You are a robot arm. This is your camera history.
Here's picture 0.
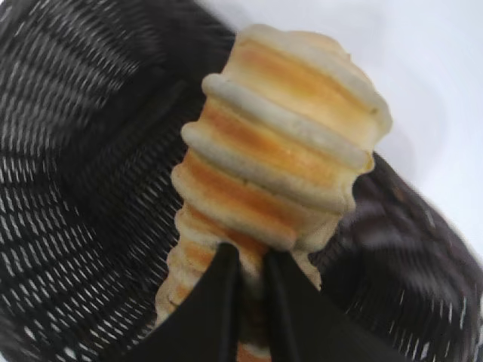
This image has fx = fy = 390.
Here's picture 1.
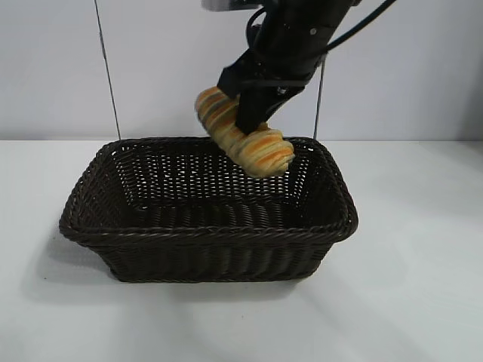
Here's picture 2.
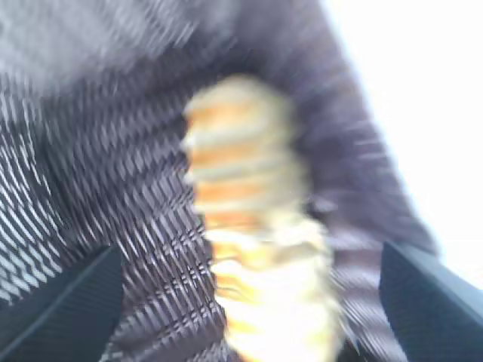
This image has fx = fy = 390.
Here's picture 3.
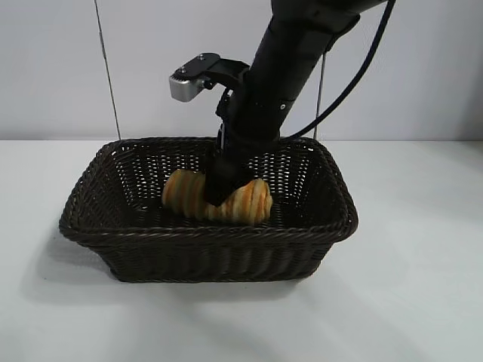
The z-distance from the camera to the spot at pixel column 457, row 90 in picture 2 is 24.2 centimeters.
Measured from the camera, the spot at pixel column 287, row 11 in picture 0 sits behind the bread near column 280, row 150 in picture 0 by 17.1 centimeters.
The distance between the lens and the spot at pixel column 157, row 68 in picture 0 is 25.2 centimeters.
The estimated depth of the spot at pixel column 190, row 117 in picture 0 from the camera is 25.0 centimeters.
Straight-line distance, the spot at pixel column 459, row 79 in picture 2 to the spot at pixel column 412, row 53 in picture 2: 3.4 centimeters.
